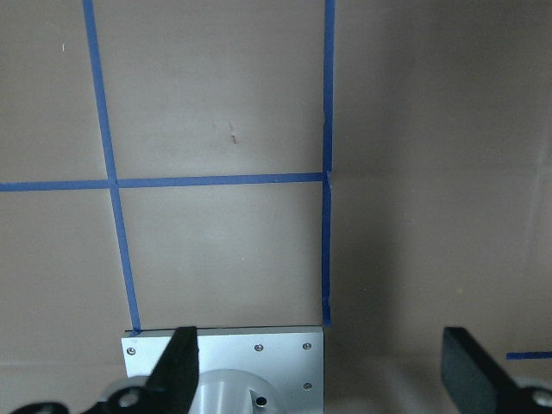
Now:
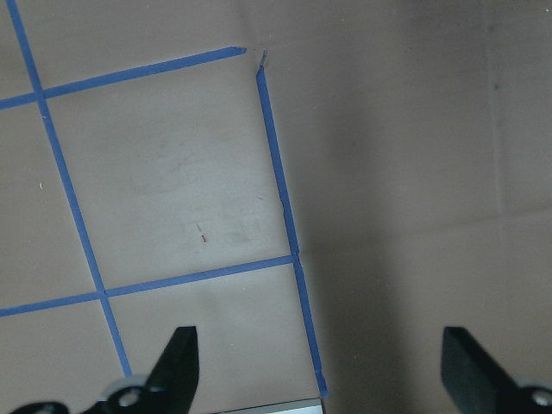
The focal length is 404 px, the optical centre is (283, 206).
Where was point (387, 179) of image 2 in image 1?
[438, 107]
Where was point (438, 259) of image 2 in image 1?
[470, 200]
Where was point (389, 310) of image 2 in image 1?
[409, 247]
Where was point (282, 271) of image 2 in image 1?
[309, 188]
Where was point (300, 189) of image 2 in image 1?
[347, 102]
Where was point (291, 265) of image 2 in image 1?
[319, 183]
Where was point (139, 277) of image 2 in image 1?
[156, 170]
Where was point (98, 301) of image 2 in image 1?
[107, 191]
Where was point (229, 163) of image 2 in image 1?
[277, 59]
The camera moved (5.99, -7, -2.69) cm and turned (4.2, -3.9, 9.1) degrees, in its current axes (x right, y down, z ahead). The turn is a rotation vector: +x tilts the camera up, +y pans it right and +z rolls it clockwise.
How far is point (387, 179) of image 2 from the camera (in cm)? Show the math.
Same point in image 1: (438, 107)
Lens distortion: small
With the camera's turn undone = (438, 107) rotated by (-4.2, 3.9, -9.1) degrees = (452, 110)
Shift in y = 110 - 179 = -69 px
Pixels from centre = 110 - 206 = -96 px
Depth = (focal length × move down - pixels from centre × move ahead) / shift = (404 × (-7) - (-96) × (-2.69)) / (-69) = (-2828 - 258.24) / (-69) = -3086.24 / (-69) = 44.7 cm
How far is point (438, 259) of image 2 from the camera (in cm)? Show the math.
Same point in image 1: (470, 200)
Lens distortion: small
With the camera's turn undone = (470, 200) rotated by (-4.2, 3.9, -9.1) degrees = (503, 197)
Shift in x = 503 - 438 = 65 px
Pixels from centre = 503 - 283 = 220 px
Depth = (focal length × move right - pixels from centre × move ahead) / shift = (404 × 5.99 - 220 × (-2.69)) / 65 = (2419.96 - (-591.8)) / 65 = 3011.76 / 65 = 46.3 cm
